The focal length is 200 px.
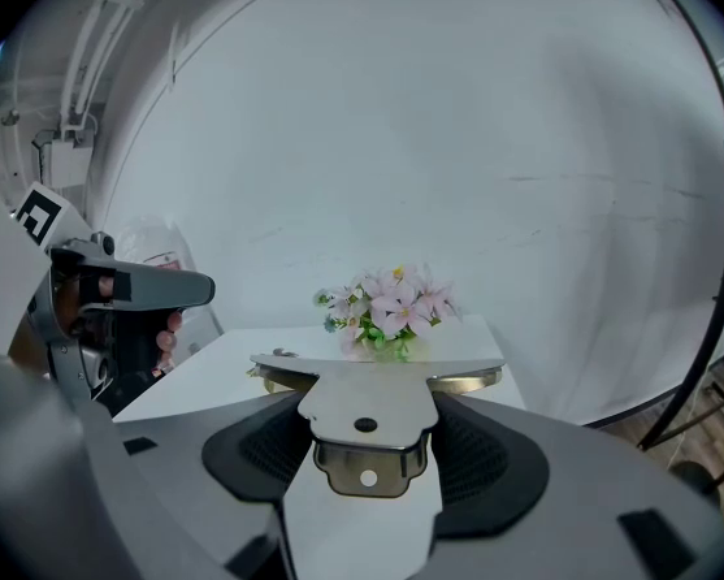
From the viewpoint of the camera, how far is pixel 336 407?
2.96 inches

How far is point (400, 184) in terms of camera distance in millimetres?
442

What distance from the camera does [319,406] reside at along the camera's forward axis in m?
0.076

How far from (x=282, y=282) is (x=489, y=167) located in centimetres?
68.0

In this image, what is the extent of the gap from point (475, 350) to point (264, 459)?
369 millimetres

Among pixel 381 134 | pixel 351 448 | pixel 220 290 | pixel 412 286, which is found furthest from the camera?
pixel 220 290

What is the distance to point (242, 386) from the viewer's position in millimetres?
370

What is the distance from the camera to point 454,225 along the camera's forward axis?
43.5 cm

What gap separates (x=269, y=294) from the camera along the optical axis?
67.7 cm

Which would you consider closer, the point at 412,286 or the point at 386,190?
the point at 412,286

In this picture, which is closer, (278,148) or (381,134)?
(381,134)

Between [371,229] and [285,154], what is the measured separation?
0.348 meters

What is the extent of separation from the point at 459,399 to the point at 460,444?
0.021 metres

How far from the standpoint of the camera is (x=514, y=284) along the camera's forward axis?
0.430 metres

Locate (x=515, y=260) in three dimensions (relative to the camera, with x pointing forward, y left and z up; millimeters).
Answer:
(412, -383, 76)

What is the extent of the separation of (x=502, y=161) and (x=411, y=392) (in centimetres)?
53.4

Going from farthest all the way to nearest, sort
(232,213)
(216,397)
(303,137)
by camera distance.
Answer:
(232,213) > (303,137) > (216,397)

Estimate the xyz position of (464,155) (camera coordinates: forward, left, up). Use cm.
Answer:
(37.4, -23.6, 31.7)

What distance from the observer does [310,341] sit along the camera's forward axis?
0.506 m

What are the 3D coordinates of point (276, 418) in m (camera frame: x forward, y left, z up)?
(0.063, 0.033, -0.048)

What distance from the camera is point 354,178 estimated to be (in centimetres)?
47.0

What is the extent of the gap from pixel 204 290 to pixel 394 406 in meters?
0.161
